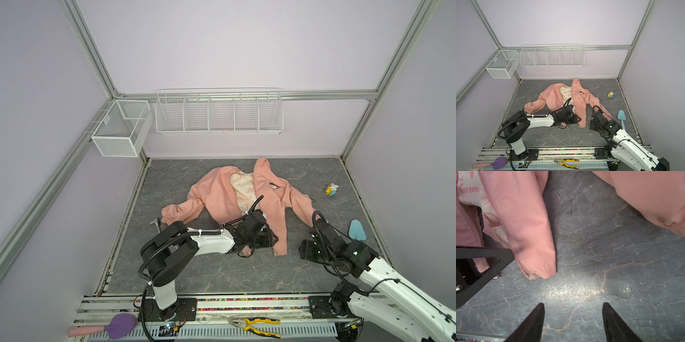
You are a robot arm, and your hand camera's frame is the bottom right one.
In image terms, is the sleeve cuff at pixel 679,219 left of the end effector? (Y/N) N
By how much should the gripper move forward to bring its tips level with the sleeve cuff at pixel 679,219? Around 1.7 inches
